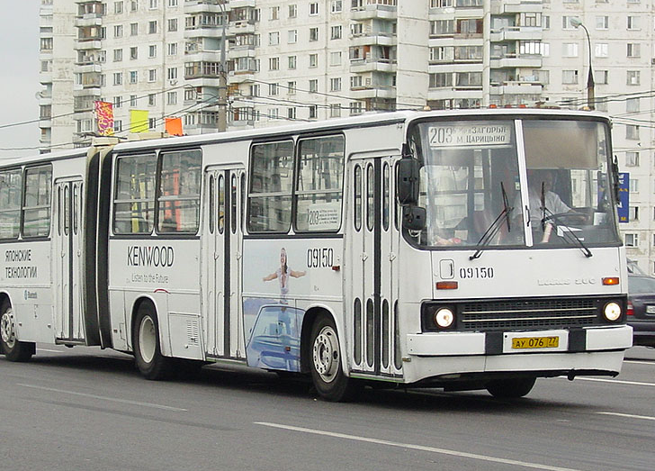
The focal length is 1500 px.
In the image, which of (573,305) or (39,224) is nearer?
(573,305)

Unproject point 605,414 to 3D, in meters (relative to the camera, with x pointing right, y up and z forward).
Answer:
(2.63, -1.69, 14.28)

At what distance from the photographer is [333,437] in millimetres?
12373

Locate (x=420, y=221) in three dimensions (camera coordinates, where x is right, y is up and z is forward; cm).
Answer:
(88, 13, 1424)

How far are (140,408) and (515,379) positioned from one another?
158 inches

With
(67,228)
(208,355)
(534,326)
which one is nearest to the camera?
(534,326)

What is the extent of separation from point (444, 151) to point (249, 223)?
3.58 meters

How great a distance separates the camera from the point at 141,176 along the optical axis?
19974mm

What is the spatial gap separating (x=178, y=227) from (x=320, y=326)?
3.70 m

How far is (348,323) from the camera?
15.3m

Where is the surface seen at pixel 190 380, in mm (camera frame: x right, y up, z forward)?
(-1791, -1890, 19610)

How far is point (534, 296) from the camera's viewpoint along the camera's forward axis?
565 inches

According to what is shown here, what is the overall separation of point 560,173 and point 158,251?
647 centimetres

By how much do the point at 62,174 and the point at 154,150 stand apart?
2976mm

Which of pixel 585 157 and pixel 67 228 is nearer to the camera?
pixel 585 157

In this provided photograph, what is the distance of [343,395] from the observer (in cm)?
1552

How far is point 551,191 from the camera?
14.6m

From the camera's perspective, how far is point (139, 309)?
1991 centimetres

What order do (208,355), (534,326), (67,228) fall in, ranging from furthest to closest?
(67,228) → (208,355) → (534,326)

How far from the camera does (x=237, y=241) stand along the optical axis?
1762cm

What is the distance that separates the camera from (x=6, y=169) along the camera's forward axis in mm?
24186

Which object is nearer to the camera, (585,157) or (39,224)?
(585,157)

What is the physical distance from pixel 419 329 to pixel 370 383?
3337 millimetres
